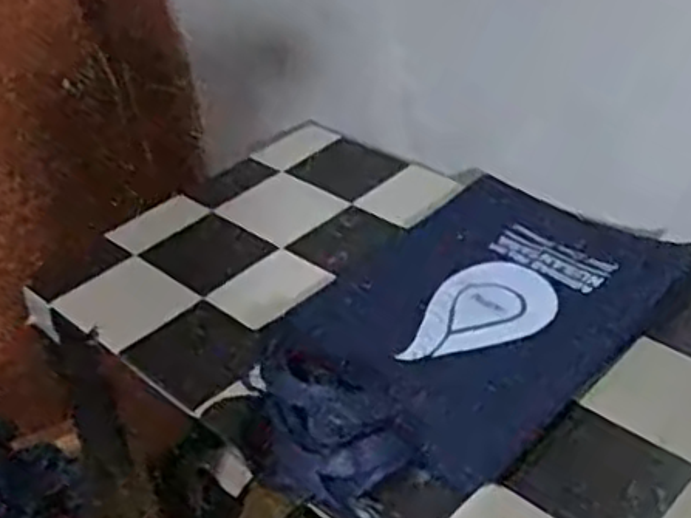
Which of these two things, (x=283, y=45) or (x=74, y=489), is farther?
(x=283, y=45)

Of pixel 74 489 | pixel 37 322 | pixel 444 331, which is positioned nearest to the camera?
pixel 444 331

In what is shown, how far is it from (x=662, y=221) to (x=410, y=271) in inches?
15.58

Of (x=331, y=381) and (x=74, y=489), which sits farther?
(x=74, y=489)

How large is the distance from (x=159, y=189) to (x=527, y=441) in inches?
25.94

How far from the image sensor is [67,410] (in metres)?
1.24

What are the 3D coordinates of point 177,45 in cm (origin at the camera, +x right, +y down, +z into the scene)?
(-22.6, -28.6, 123.5)

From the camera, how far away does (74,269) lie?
1207 mm

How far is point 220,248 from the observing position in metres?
1.26

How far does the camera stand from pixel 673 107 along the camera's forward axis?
1.23 m

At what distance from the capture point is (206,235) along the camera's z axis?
1.26m

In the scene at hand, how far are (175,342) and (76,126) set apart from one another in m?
0.27

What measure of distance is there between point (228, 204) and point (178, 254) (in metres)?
0.10

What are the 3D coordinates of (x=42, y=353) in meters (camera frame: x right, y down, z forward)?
(-0.389, 0.121, 1.174)

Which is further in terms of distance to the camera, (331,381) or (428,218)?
(428,218)

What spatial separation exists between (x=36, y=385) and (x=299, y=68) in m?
0.68

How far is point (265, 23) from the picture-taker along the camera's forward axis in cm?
150.7

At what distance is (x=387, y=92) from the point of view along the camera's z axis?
1.54 metres

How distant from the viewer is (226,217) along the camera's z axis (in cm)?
127.1

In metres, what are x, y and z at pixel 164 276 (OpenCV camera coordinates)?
(-0.236, 0.022, 1.194)

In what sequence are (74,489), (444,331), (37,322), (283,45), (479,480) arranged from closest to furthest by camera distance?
1. (479,480)
2. (444,331)
3. (37,322)
4. (74,489)
5. (283,45)

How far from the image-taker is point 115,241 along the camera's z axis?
1.23 metres

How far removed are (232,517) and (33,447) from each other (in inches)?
13.43
